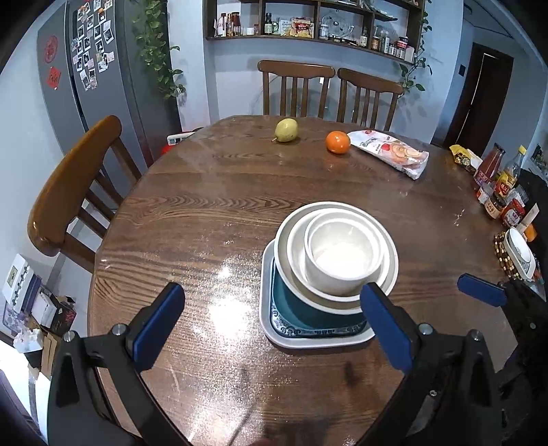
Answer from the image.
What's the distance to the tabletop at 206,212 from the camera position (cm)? 33.7 centimetres
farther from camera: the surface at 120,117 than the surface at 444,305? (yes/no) Yes
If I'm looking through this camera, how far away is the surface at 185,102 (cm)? 113.6 centimetres
